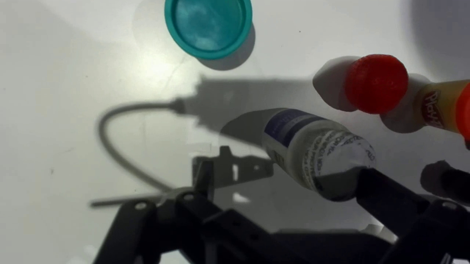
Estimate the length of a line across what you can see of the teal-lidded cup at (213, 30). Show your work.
Actual span ≈ 4.8 cm
Edge pixels: (167, 30), (250, 30)
Span in pixels = 250 - 167 = 83 px
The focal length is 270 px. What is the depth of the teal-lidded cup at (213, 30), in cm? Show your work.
Distance from the camera = focal length * actual span / span in pixels = 270 * 4.8 / 83 = 15.6 cm
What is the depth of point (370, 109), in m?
0.203
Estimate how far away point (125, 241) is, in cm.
8.8
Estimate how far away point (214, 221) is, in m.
0.092
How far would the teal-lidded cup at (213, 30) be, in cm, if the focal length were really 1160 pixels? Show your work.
Distance from the camera = focal length * actual span / span in pixels = 1160 * 4.8 / 83 = 67.1 cm
